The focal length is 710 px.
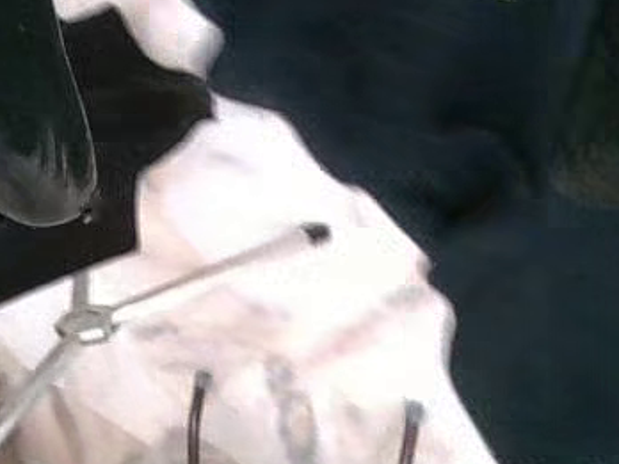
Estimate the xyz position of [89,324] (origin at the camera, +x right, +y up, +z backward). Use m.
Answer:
(-0.283, -0.119, -0.900)

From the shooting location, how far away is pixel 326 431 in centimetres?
122.1

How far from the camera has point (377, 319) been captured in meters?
1.080

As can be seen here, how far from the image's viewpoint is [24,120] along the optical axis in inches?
2.82

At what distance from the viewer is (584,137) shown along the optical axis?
9.2 cm

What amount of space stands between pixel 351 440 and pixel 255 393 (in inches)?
7.24

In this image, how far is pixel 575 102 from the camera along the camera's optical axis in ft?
0.308

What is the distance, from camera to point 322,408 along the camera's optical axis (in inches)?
47.27

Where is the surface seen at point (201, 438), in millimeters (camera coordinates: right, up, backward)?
(-208, -399, -1350)

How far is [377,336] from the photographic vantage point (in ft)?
3.595

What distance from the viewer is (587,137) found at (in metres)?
0.091

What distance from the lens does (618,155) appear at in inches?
3.41

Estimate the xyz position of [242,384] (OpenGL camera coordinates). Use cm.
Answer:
(-11.8, -27.1, -124.5)
